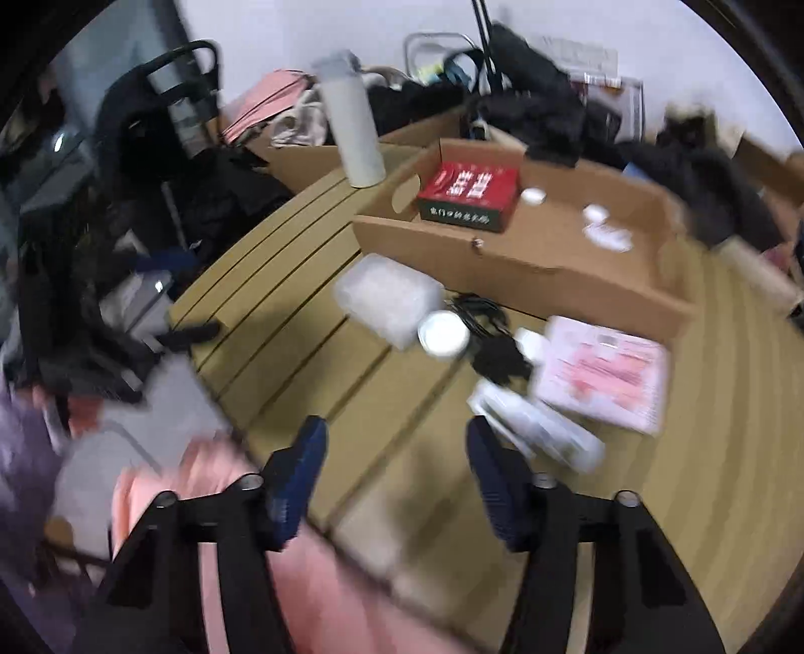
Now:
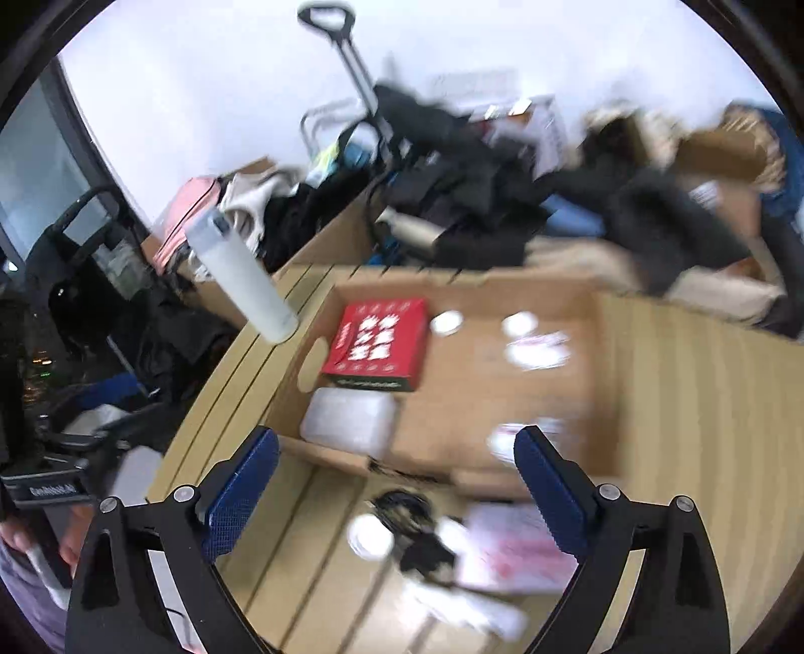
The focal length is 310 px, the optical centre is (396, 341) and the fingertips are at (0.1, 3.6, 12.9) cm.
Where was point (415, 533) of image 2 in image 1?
[493, 335]
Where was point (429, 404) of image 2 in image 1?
[512, 245]
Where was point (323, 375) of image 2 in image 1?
[414, 204]
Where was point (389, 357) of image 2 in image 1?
[485, 197]
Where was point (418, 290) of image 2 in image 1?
[516, 161]
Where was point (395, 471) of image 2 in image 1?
[494, 256]
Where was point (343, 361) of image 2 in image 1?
[440, 193]
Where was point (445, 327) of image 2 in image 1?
[532, 197]
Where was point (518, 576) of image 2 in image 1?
[596, 397]
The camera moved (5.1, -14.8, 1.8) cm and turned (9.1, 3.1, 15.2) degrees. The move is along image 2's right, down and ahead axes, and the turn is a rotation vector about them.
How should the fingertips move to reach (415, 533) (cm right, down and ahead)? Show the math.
In image 1: (493, 335)
Lens distortion: too large to triangulate
Estimated depth ~ 22.3 cm
Right of the camera ~ 1.6 cm
Down from the camera ~ 16.0 cm
Offset = (right, down, depth) - fingertips = (1.6, 16.0, 22.3) - (0.1, 3.6, 12.9) = (1.5, 12.4, 9.4) cm
Between the fingers? no
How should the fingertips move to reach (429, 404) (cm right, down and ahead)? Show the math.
In image 1: (512, 245)
Lens distortion: too large to triangulate
Estimated depth ~ 31.4 cm
Right of the camera ~ 3.5 cm
Down from the camera ~ 6.5 cm
Offset = (right, down, depth) - fingertips = (3.5, 6.5, 31.4) - (0.1, 3.6, 12.9) = (3.4, 2.9, 18.5) cm
Between the fingers? no
